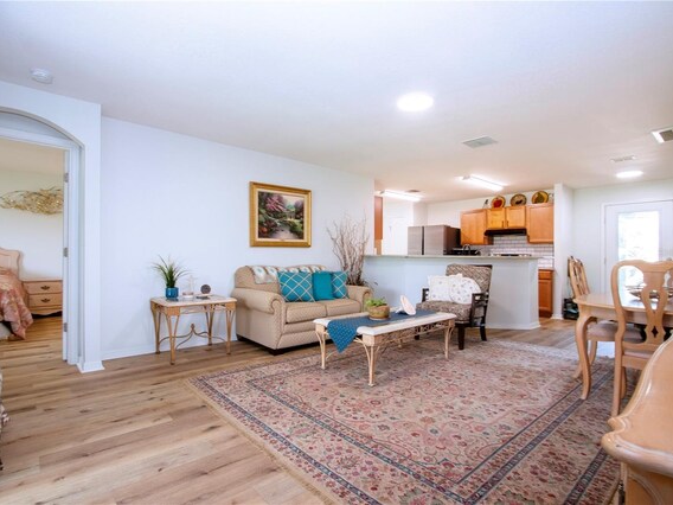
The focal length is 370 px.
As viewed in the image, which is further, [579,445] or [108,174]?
[108,174]

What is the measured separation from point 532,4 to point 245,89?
2035mm

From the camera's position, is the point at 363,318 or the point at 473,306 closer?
the point at 363,318

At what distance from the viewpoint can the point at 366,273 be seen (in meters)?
6.28

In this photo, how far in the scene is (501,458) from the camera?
6.51 ft

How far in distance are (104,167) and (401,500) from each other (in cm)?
378

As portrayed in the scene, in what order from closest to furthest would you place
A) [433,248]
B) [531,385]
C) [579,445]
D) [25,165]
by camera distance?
1. [579,445]
2. [531,385]
3. [25,165]
4. [433,248]

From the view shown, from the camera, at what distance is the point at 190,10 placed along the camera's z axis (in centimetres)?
204

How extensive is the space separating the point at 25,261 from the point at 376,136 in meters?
6.15

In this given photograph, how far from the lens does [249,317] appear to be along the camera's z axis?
4230 millimetres

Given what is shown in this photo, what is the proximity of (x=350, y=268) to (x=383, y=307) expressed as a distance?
2473mm

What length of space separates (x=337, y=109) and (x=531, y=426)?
9.44 feet

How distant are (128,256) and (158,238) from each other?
13.8 inches

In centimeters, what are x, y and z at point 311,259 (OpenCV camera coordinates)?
(-38, 10, 547)

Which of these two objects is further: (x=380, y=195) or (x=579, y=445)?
(x=380, y=195)

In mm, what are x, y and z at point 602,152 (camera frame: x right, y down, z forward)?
(3305, -1248, 4771)

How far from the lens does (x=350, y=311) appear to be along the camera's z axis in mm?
4487

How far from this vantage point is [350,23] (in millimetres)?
2163

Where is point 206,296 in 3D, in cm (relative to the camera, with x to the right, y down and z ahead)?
(-141, 48, 396)

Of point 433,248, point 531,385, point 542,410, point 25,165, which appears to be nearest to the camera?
point 542,410

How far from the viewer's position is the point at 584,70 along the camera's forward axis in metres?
2.74

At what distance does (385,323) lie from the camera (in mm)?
3324

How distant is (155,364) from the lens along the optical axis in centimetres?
351
